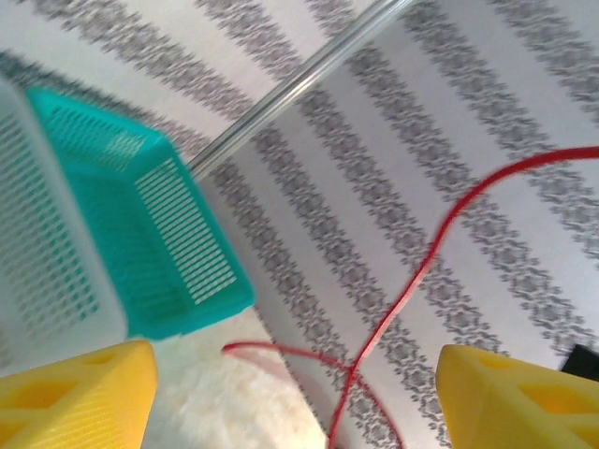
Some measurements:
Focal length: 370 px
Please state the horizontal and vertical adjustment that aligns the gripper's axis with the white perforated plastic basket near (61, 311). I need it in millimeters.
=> 230 left, 159 down
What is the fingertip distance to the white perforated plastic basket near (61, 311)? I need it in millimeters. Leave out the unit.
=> 352
